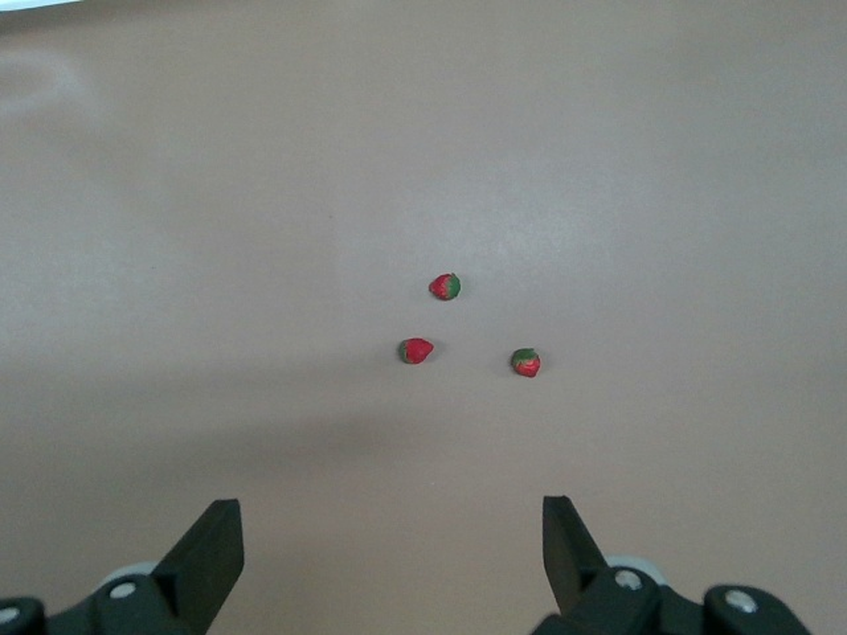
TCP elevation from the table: 47.1 cm
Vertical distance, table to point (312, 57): 0.0 cm
